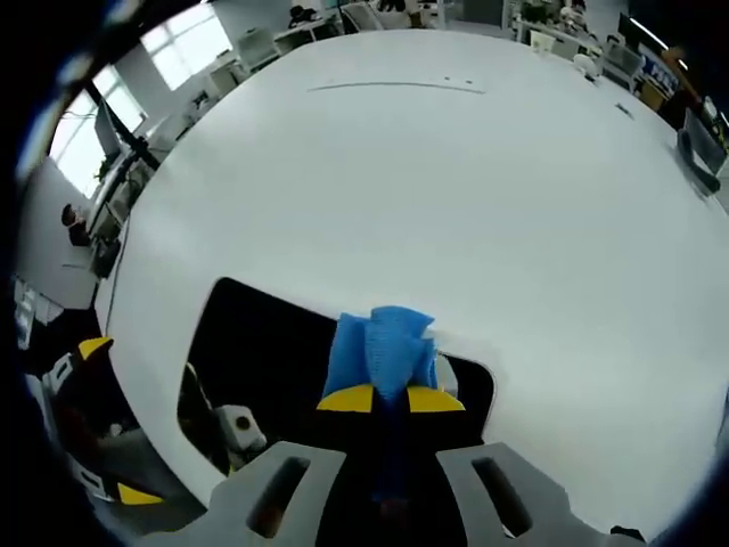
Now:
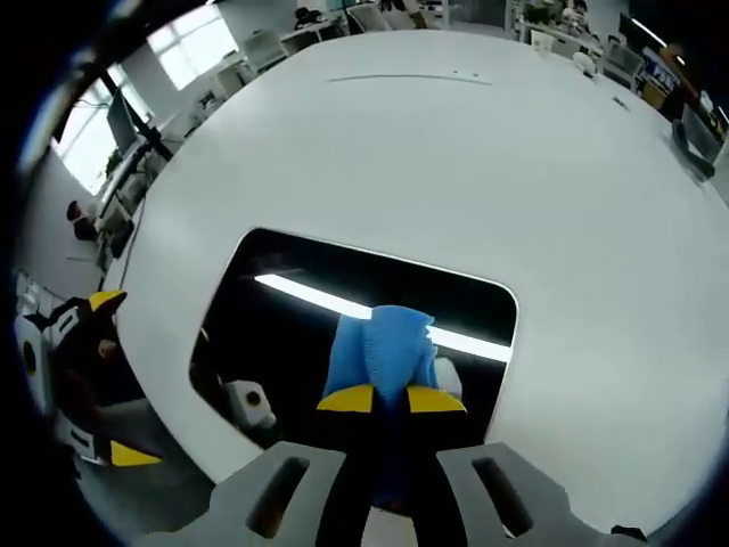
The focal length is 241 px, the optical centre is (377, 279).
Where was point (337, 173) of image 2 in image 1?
[316, 200]
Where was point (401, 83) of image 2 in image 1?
[393, 88]
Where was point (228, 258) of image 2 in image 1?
[210, 288]
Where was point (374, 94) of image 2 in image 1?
[363, 100]
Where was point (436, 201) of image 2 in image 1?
[419, 237]
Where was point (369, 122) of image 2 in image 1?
[354, 136]
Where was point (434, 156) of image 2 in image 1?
[421, 180]
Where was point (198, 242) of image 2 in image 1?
[183, 265]
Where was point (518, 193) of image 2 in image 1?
[513, 226]
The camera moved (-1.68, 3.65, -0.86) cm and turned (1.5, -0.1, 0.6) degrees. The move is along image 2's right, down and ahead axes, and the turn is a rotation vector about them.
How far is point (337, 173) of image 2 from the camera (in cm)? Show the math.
In image 1: (316, 200)
Lens distortion: too large to triangulate
Depth by eye: about 21.3 cm
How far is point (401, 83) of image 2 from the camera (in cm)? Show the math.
In image 1: (393, 88)
Lens distortion: too large to triangulate
Depth by eye: about 28.2 cm
